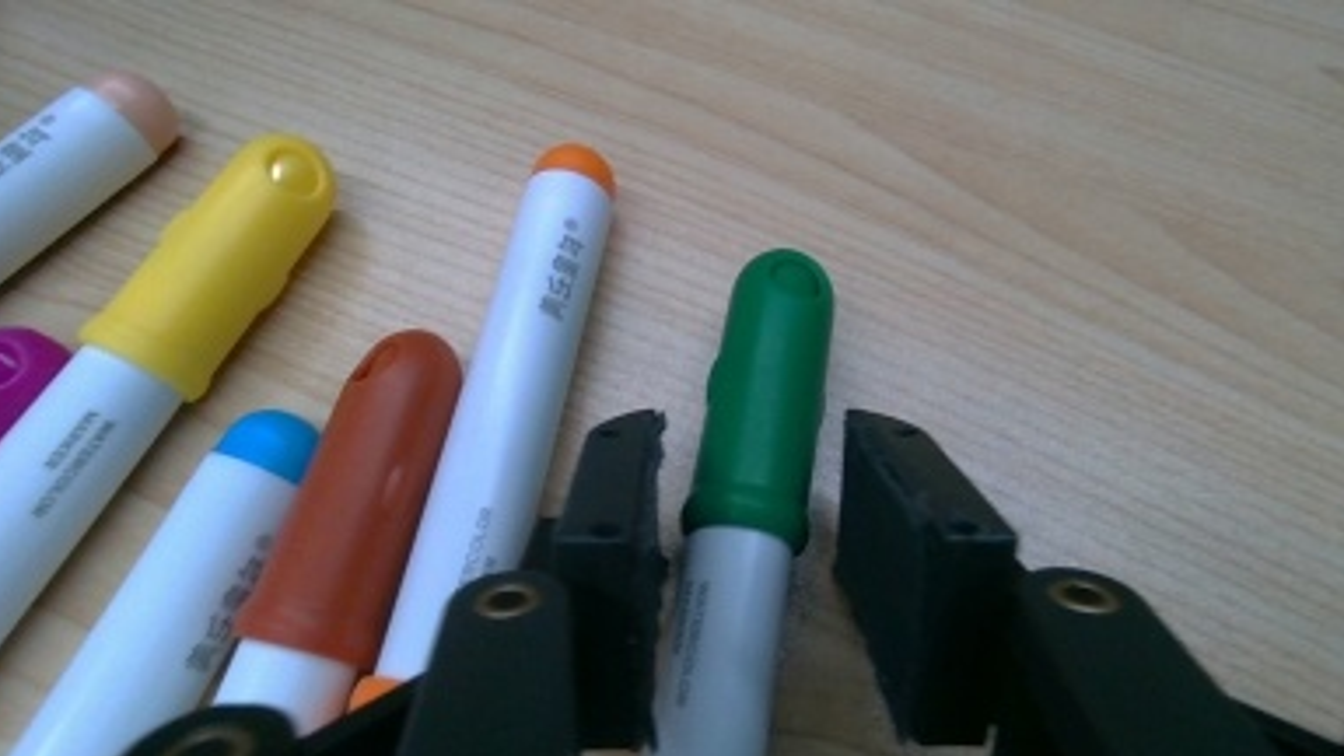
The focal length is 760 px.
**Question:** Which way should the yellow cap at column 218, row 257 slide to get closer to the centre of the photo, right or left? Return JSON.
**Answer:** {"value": "right"}

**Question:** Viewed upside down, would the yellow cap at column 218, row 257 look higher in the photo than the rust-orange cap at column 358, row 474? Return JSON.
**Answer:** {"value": "no"}

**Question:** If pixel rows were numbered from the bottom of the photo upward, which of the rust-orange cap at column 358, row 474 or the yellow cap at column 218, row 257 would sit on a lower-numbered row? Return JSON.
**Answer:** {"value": "the rust-orange cap"}

